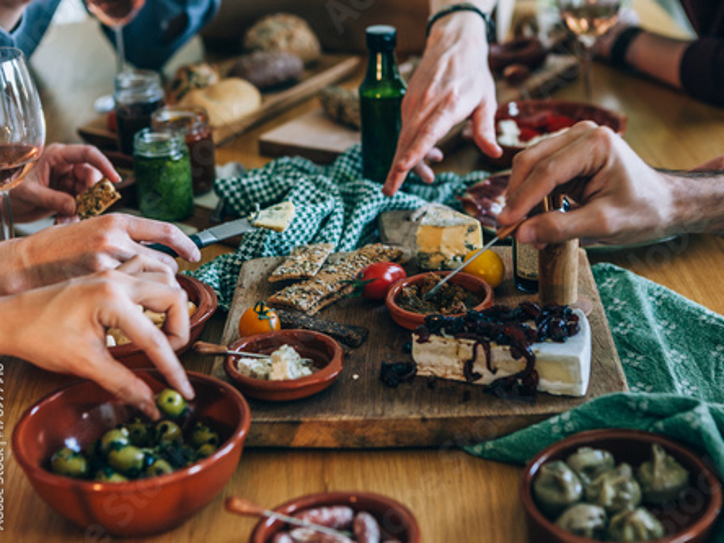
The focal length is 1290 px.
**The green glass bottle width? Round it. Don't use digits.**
Four centimetres

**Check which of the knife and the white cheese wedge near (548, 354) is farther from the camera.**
The knife

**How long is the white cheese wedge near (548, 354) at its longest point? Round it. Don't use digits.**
Fourteen centimetres

